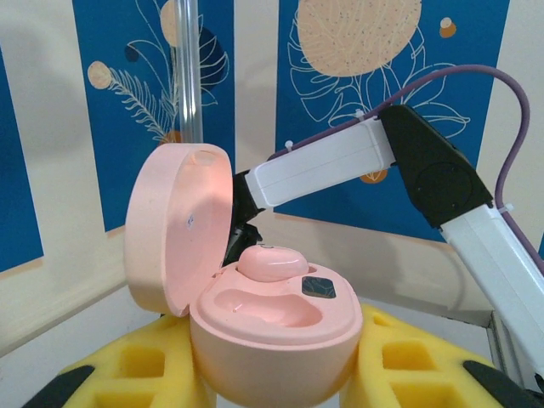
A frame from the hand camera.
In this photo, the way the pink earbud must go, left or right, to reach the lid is left.
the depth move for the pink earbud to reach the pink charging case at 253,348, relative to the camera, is closer
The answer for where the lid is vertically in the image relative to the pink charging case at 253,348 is up.
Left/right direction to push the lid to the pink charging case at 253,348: right.
